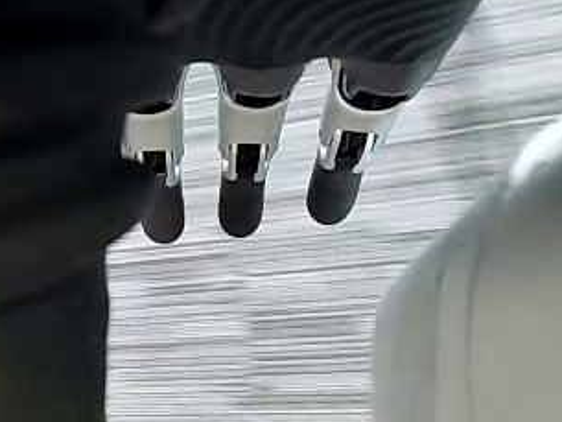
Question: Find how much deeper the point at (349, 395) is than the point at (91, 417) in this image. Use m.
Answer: 0.486 metres

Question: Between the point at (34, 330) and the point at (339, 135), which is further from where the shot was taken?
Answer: the point at (339, 135)

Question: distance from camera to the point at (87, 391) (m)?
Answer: 0.069 metres

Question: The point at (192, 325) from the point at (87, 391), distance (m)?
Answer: 0.553 metres

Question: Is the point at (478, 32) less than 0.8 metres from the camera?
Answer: yes

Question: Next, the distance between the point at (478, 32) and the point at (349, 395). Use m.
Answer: 0.390 metres

